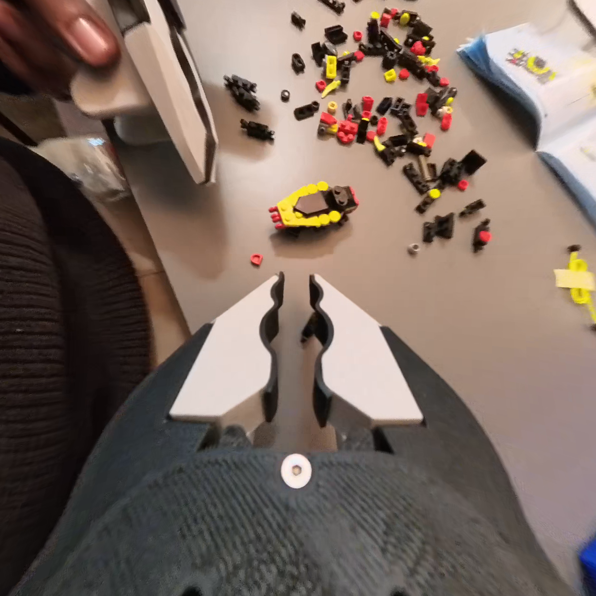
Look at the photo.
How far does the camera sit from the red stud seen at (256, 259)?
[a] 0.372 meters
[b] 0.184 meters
b

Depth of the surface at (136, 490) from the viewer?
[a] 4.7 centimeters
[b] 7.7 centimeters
a

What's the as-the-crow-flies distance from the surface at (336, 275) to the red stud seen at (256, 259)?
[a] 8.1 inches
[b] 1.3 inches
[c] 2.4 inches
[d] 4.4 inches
c

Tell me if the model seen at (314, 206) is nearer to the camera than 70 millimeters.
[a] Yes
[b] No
b

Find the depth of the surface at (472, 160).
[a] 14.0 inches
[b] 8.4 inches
b

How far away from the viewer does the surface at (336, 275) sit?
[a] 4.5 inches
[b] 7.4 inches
b

